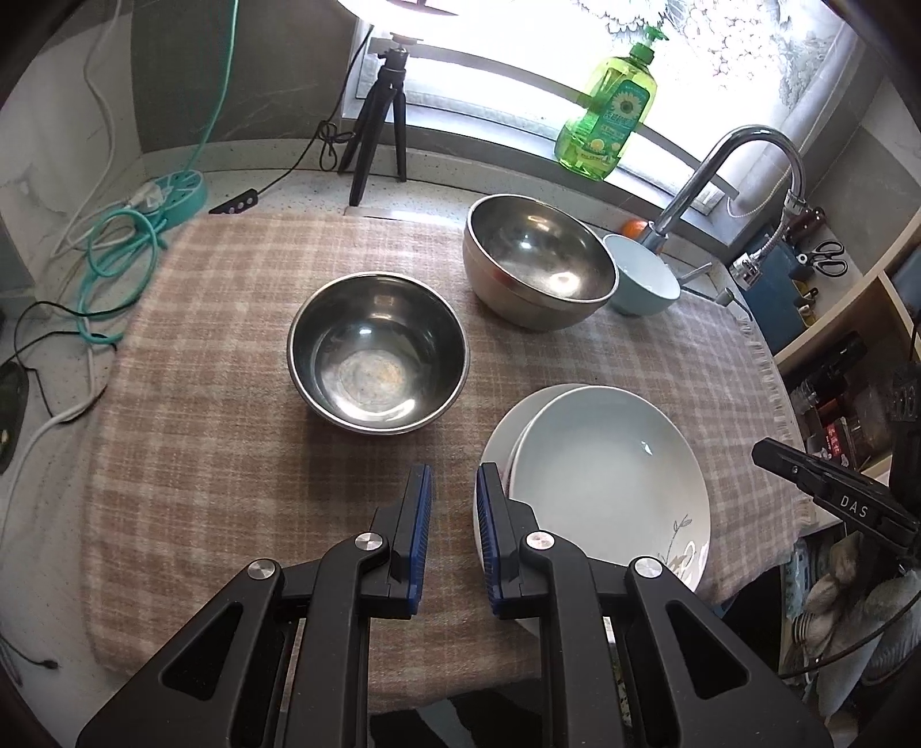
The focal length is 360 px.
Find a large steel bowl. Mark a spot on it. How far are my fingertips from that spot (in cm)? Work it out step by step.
Where the fingertips would meet: pixel (453, 474), depth ≈ 13.1 cm
Large steel bowl: pixel (379, 351), depth ≈ 25.0 cm
Forward = object depth - fingertip depth = 25.0 - 13.1 = 11.9 cm
Right of the fingertips ≈ -5.4 cm
Down from the fingertips ≈ -5.6 cm
Total distance = sqrt(forward^2 + right^2 + down^2) = sqrt(11.9^2 + (-5.4)^2 + (-5.6)^2) = 14.2 cm
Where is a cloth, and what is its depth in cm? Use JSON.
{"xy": [216, 471], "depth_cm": 19.4}
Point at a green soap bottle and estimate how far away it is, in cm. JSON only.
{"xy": [593, 138], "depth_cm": 39.5}
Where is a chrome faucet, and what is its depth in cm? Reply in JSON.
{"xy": [746, 268], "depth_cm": 39.2}
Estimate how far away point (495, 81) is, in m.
0.424
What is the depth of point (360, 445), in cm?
23.3
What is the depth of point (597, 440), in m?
0.253
